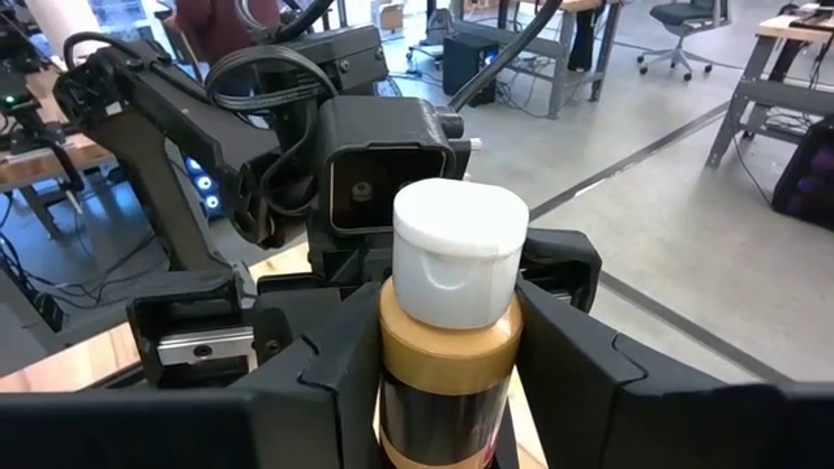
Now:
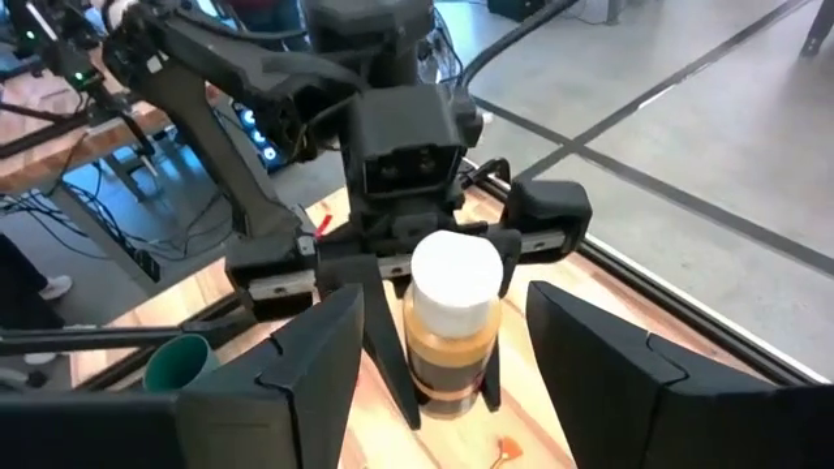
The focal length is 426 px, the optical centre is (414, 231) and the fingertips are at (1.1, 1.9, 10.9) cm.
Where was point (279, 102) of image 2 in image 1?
[239, 172]
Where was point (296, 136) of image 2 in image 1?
[258, 213]
